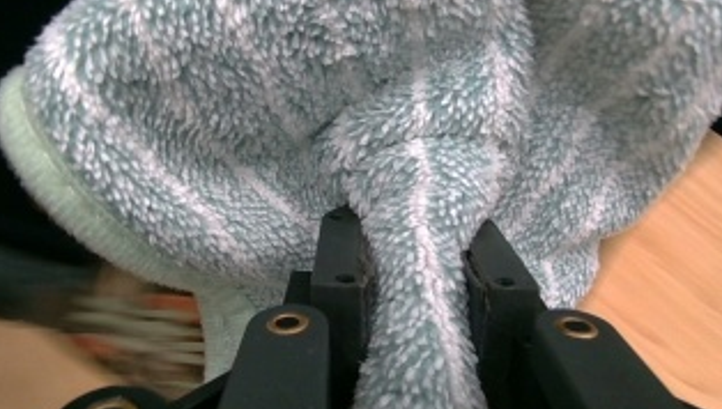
Now find how far the cloth near x=417, y=129 is from the surface at x=49, y=70.
Answer:
6.5 centimeters.
By how much does the camera's distance to the cloth near x=417, y=129 exceed its distance to the surface at x=313, y=341?
Answer:
3.1 centimeters.
What's the z-distance of the surface at x=635, y=49 from the camera?
Answer:
9.3 centimeters.
Depth reading at the surface at x=26, y=341?
Answer:
20.8 centimeters.
How far do you reckon the surface at x=442, y=256 is from the surface at x=635, y=49?
Answer:
5.3 centimeters.
I'm wondering how far the surface at x=486, y=72 is from the surface at x=26, y=341.
Answer:
21.7 centimeters.
